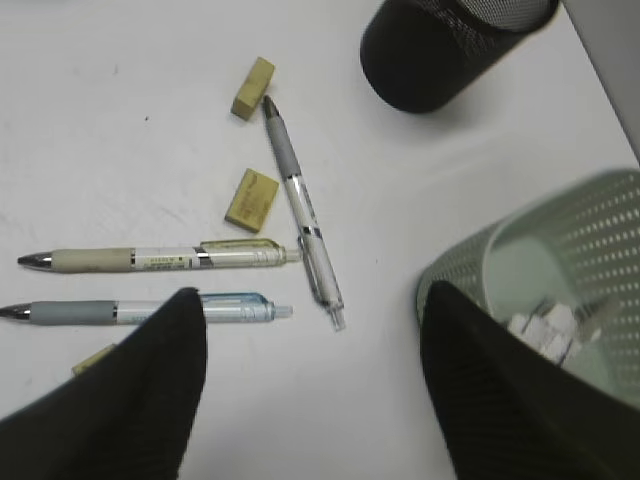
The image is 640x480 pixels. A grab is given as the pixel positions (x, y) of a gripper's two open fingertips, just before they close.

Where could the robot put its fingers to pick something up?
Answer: [[226, 79], [276, 109]]

